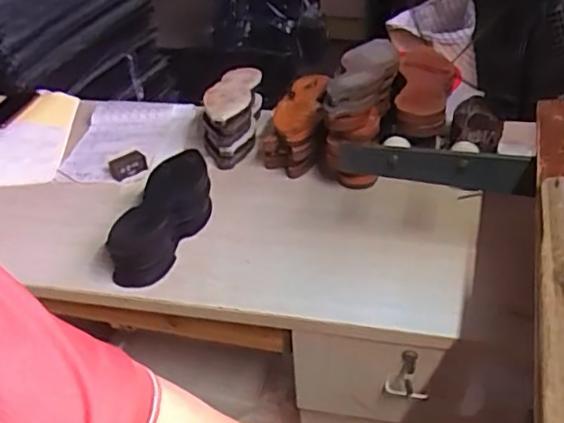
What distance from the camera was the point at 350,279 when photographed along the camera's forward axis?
0.979 m

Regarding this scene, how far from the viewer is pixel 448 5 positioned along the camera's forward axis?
6.783 ft

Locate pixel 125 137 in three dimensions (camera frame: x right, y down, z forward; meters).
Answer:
(-0.355, -0.167, 1.413)

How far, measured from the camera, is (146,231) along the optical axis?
1041mm

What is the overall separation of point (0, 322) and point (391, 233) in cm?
86.3

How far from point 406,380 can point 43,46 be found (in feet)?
5.148

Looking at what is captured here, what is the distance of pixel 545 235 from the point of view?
0.659m

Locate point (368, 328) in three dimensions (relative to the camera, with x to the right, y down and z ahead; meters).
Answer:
(0.123, 0.166, 0.871)

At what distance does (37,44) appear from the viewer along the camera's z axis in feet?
6.265

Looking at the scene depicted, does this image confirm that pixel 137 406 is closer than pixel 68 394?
No

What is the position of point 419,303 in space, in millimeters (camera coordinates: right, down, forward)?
(203, 135, 902)

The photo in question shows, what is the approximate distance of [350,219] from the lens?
113.5 centimetres

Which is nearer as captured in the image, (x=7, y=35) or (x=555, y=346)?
(x=555, y=346)

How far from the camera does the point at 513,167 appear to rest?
2.870 feet

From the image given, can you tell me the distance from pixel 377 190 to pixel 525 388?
19.28 inches

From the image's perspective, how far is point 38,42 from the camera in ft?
6.272

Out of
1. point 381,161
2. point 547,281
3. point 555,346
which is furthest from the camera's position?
point 381,161

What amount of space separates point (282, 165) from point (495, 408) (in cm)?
63.5

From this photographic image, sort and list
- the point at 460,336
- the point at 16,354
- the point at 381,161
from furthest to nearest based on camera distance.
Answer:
the point at 381,161, the point at 460,336, the point at 16,354

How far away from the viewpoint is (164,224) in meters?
1.054

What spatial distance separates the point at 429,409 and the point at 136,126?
93.2 cm

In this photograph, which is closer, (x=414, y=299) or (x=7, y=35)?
(x=414, y=299)

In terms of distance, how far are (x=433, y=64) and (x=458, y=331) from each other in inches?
25.71
